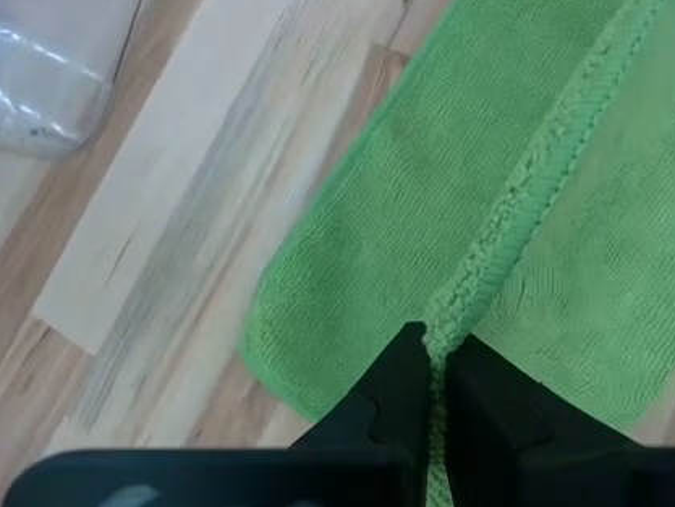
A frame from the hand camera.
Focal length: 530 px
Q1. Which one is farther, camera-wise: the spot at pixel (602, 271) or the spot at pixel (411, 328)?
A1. the spot at pixel (602, 271)

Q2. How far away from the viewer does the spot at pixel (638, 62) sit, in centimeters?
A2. 19.7 centimeters

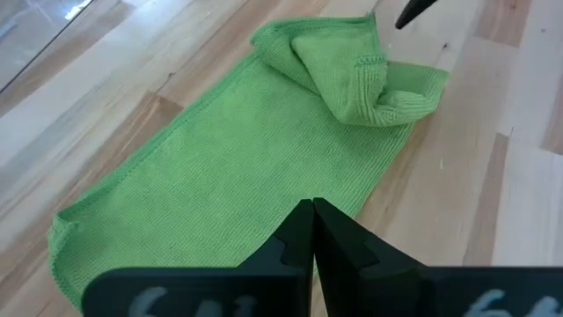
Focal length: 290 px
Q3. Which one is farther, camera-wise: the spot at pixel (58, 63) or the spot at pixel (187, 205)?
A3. the spot at pixel (58, 63)

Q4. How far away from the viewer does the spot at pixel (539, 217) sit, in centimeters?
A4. 17.5 centimeters

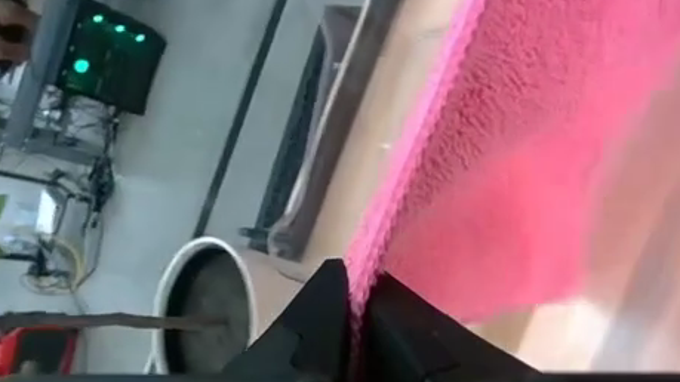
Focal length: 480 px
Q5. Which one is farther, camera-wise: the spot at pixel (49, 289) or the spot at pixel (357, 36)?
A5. the spot at pixel (49, 289)

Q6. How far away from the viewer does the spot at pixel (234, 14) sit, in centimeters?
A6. 228.8 centimeters

